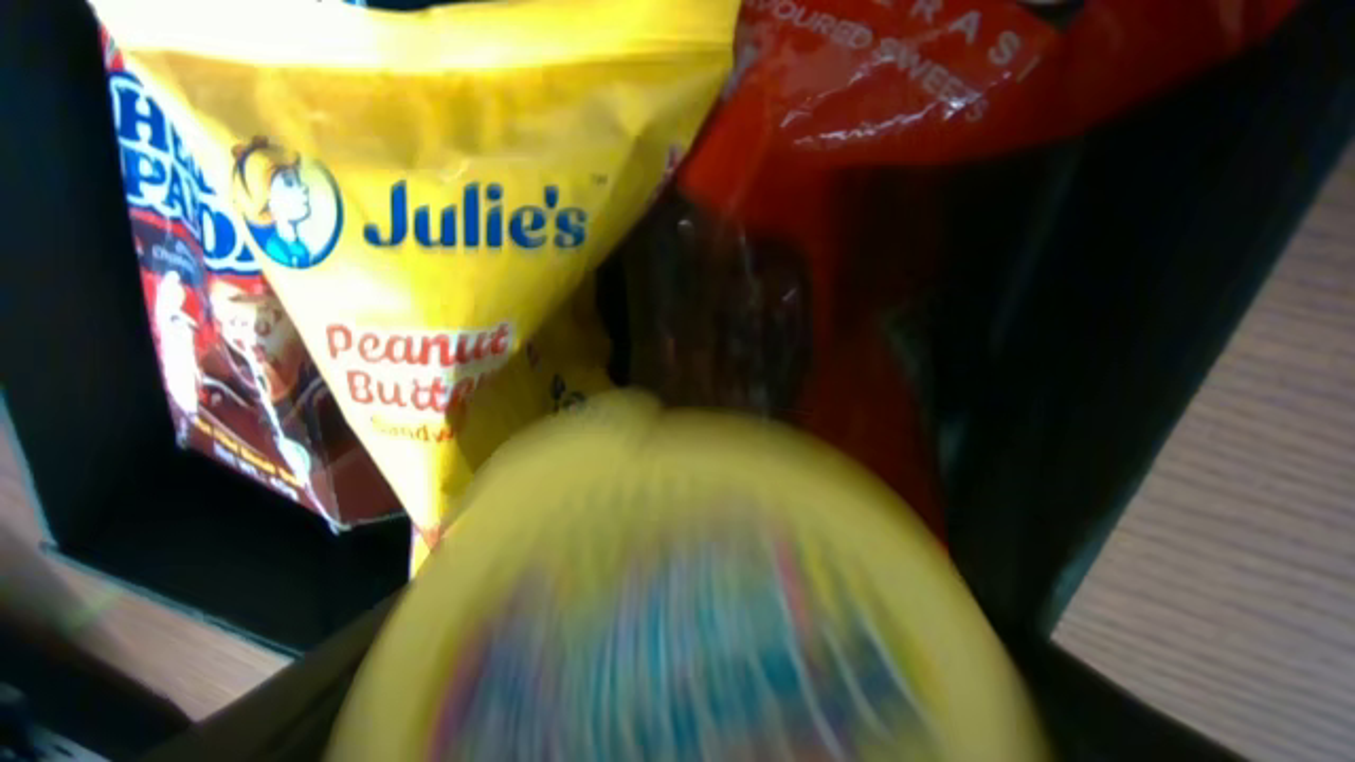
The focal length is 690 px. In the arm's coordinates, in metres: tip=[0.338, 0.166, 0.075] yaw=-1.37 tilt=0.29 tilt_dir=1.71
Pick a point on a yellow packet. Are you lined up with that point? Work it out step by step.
Yellow packet: at (439, 147)
Spot straight below the gripper: (773, 382)
Error right in the image ≈ -0.024 m
Error up in the image ≈ 0.063 m
Image right, in the arm's axes = (cos(yaw), sin(yaw)) = (cos(-1.37), sin(-1.37)) = (0.199, -0.980)
Image up, in the arm's axes = (-sin(yaw), cos(yaw)) = (0.980, 0.199)
Move = error right × image right + error up × image up = -0.024 × (0.199, -0.980) + 0.063 × (0.980, 0.199) = (0.057, 0.036) m
Target = tip + move = (0.338, 0.166) + (0.057, 0.036) = (0.395, 0.202) m
Length of the move = √(0.057² + 0.036²) = 0.067 m
Lined up (within 0.02 m)? 0.067 ≥ 0.02, so no
